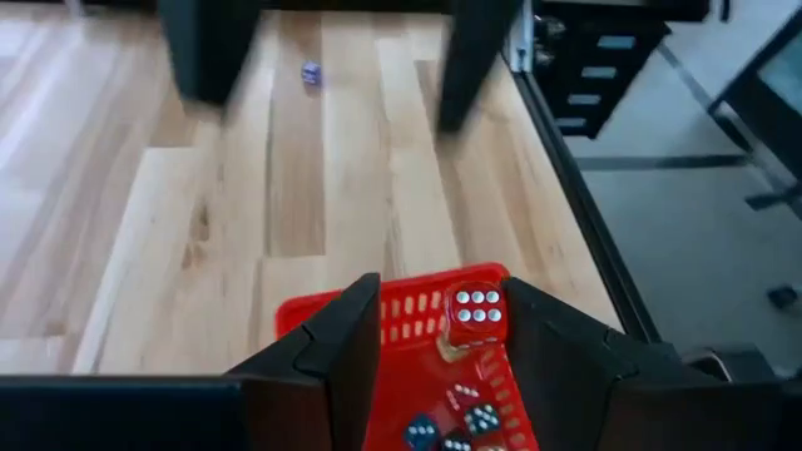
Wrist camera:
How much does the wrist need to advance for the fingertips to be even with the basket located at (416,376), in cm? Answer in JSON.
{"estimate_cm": 8.5}
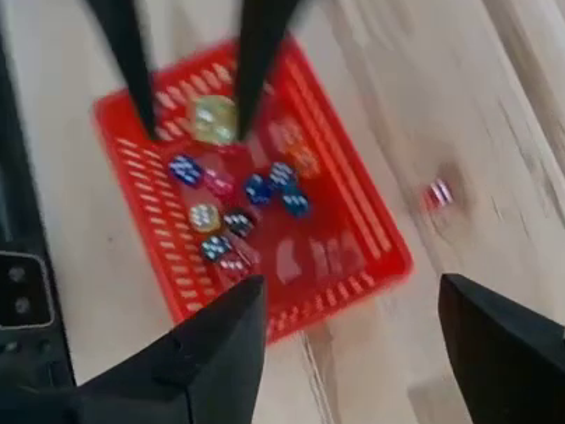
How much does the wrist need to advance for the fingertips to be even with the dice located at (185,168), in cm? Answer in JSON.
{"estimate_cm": 16.9}
